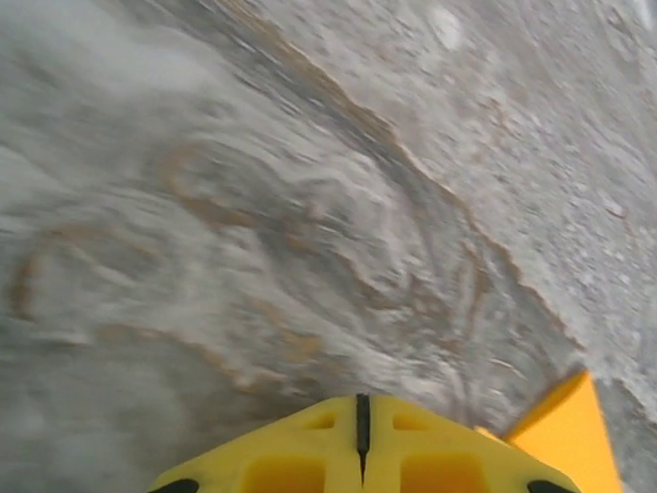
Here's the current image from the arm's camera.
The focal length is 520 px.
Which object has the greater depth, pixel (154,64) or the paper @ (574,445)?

That would be the paper @ (574,445).

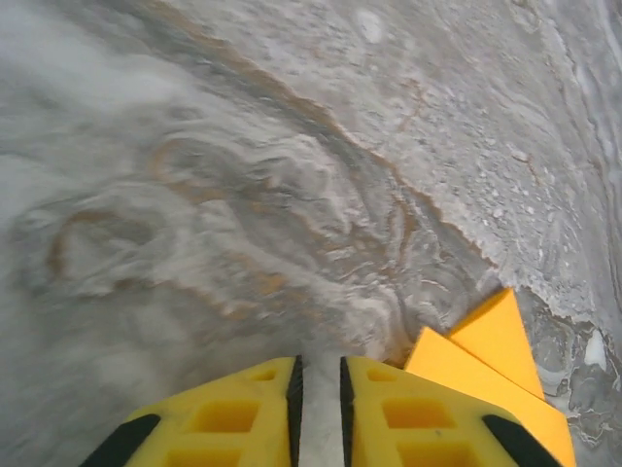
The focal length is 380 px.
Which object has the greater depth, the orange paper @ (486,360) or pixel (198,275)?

That would be the orange paper @ (486,360).

